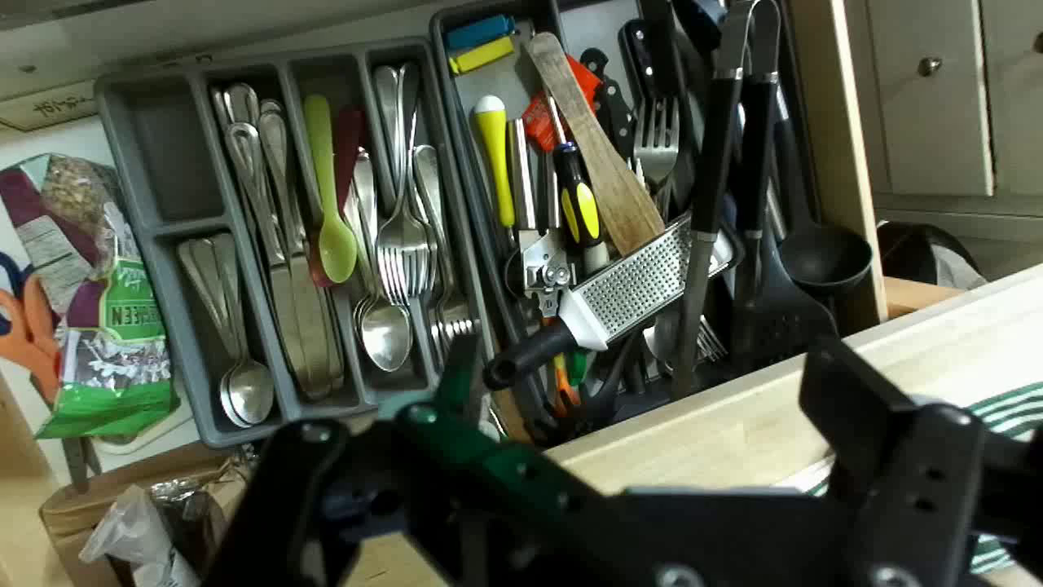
**Figure out the length of the grater. In m, please.**
approx. 0.133 m

**Is the grater more than 0.13 m wide, edge to edge? True or false?**
false

**Compute the norm of the vector from the dark grey utensil holder near (167, 155) to the yellow-green spoon near (336, 245). In m, please.**
approx. 0.152 m

**From where this photo was taken, how far away is the dark grey utensil holder? In m, please.**
approx. 0.493 m

